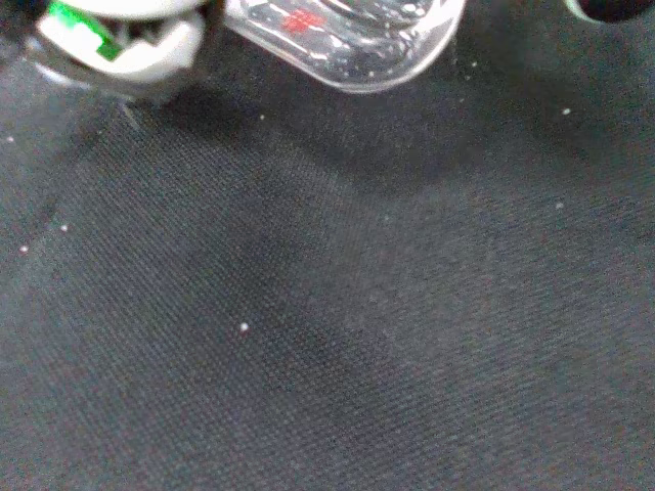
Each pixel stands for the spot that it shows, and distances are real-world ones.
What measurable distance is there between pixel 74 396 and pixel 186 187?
0.126 ft

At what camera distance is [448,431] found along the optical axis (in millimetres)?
87

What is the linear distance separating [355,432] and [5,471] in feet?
0.156

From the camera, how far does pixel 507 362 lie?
3.63 inches

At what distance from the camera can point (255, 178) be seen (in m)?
0.109

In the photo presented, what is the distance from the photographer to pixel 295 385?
3.57 inches

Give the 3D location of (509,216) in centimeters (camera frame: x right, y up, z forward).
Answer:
(3.0, 0.5, 10.5)

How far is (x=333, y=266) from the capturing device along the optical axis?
0.331 ft

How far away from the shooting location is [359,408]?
0.089m

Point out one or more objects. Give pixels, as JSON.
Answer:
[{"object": "clear scoop-shaped weighing funnel", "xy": [349, 42]}]

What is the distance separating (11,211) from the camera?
0.348ft

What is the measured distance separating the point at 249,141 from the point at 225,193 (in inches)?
0.48

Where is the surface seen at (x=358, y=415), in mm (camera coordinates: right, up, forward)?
(4, -24, 88)

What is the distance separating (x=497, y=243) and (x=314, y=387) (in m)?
0.038

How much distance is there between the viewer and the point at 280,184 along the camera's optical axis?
109 mm
